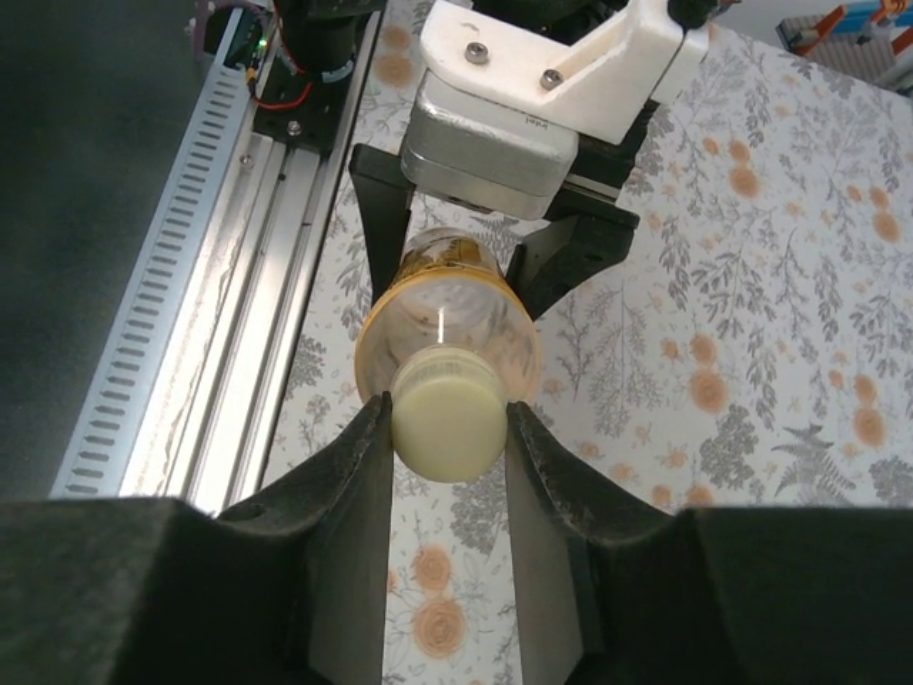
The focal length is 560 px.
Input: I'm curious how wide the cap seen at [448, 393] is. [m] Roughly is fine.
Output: Width-wise, the cap seen at [448, 393] comes in at 0.03 meters.
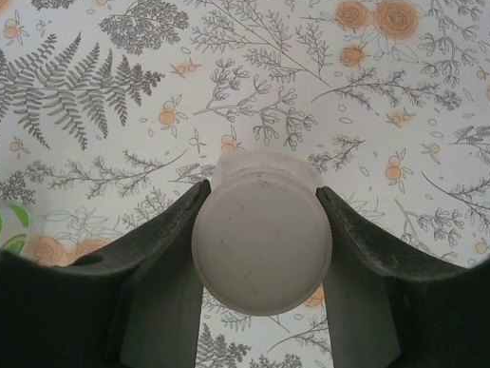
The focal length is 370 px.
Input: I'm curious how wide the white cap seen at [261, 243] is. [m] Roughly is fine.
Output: Width-wise, the white cap seen at [261, 243] comes in at 0.04 meters.
